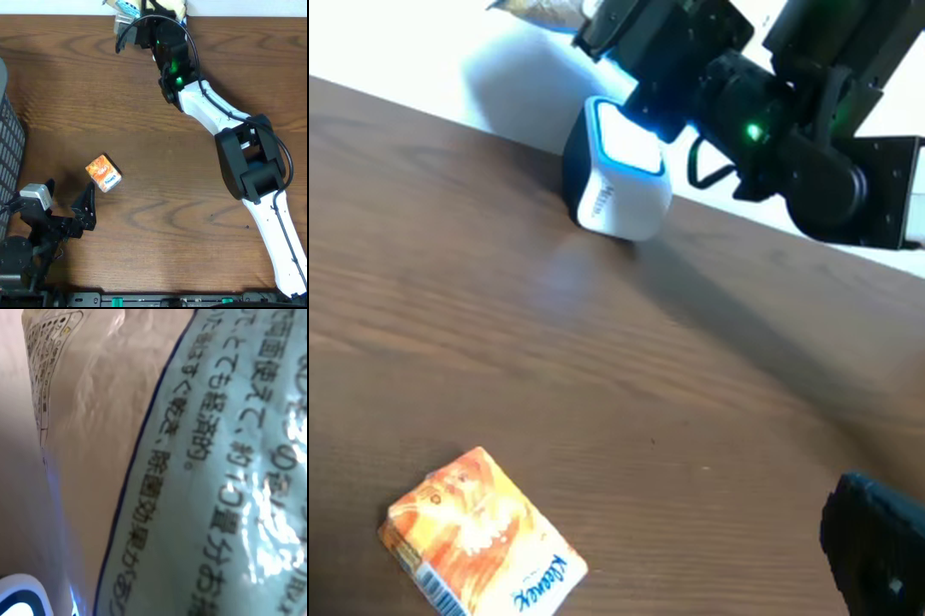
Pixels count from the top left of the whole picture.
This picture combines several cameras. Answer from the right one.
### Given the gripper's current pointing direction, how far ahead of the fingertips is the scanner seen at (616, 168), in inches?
16.3 inches

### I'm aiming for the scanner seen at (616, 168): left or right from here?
Right

